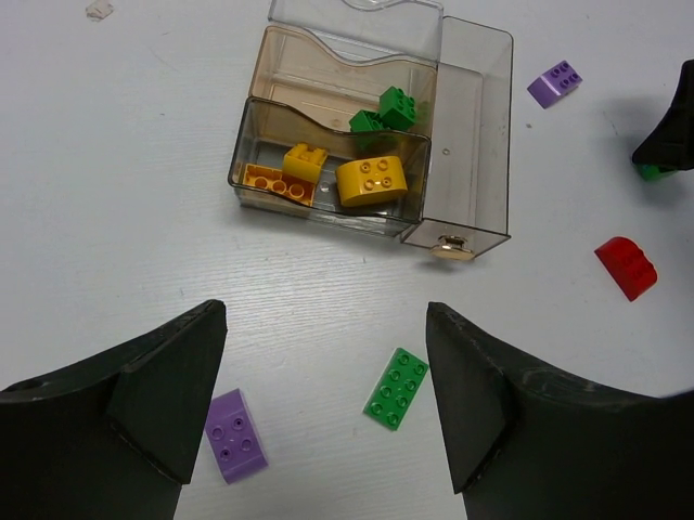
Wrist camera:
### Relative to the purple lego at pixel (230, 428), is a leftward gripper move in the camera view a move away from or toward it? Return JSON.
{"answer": "toward"}

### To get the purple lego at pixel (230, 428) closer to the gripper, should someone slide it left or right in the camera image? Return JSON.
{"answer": "right"}

